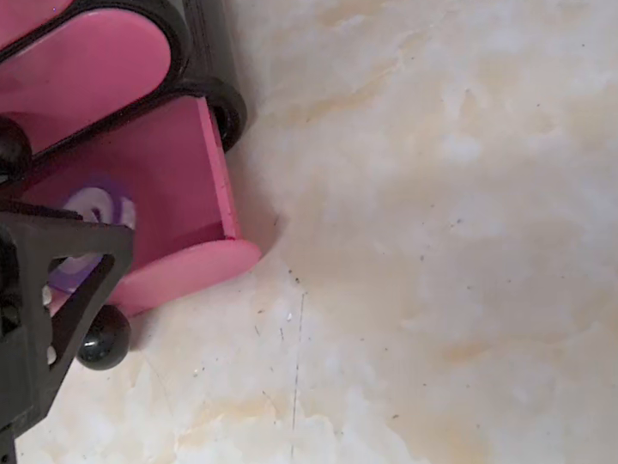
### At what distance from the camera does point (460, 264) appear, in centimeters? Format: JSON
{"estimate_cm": 26.4}

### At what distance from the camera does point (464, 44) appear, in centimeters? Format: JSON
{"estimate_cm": 29.9}

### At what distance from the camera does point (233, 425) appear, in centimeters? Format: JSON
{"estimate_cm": 26.9}

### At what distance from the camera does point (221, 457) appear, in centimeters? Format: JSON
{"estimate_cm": 26.5}

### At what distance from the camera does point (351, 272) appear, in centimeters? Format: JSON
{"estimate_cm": 27.7}

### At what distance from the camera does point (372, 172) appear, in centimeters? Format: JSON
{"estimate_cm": 29.1}

